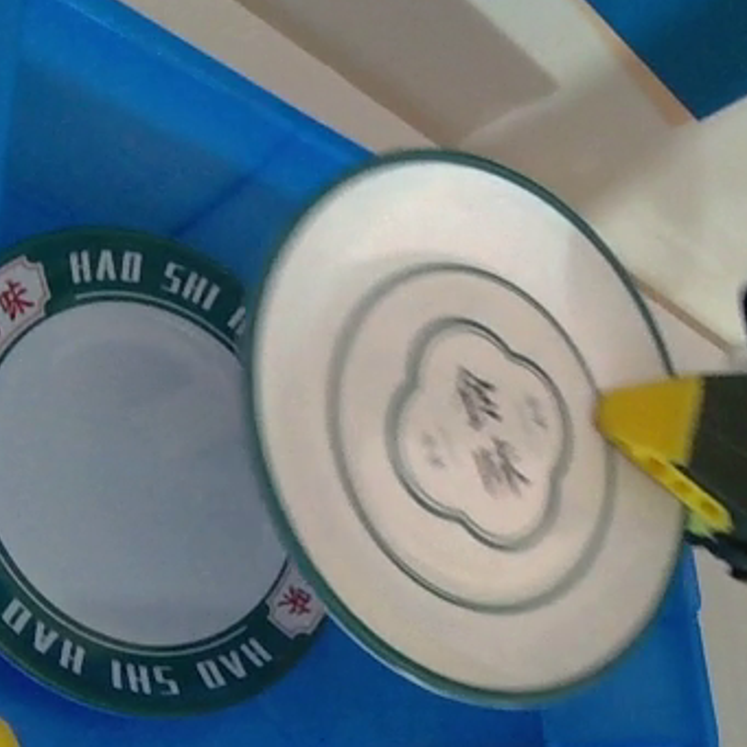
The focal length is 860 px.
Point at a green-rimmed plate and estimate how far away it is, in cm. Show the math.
Location: (445, 325)
Opposite edges: (443, 154), (483, 700)
Apparent span = sqrt((483 - 443)**2 + (700 - 154)**2) = 547 px
True span ~ 17.4 cm
Depth = focal length * true span / apparent span = 860 * 17.4 / 547 = 27.4 cm
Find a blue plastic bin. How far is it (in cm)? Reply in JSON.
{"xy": [66, 112], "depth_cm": 27.9}
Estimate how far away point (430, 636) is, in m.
0.242
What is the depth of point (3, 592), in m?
0.255
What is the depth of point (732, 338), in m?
0.866
